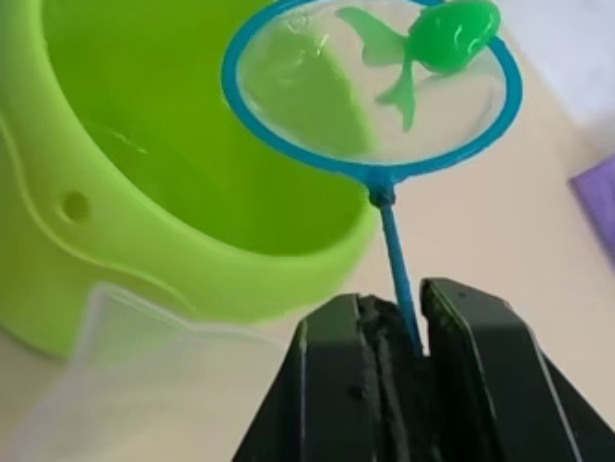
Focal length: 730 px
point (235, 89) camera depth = 0.182 meters
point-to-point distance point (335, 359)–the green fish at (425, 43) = 0.129 meters
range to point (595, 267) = 0.561 meters
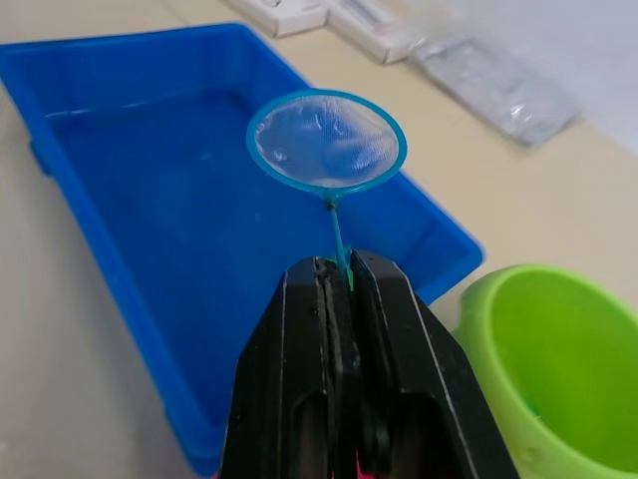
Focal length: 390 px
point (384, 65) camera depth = 0.532 meters
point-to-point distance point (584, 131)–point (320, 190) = 0.529 meters
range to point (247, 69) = 0.347 meters
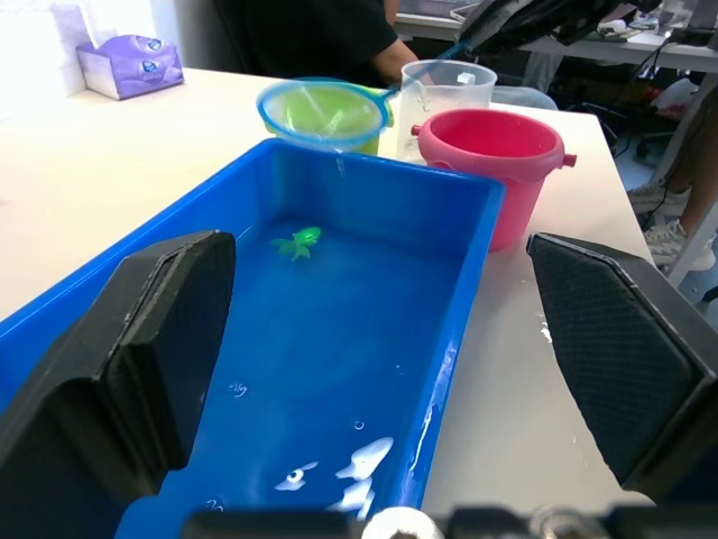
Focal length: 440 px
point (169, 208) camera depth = 0.279 meters
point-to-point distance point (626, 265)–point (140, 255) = 0.080 meters
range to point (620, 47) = 1.015 meters
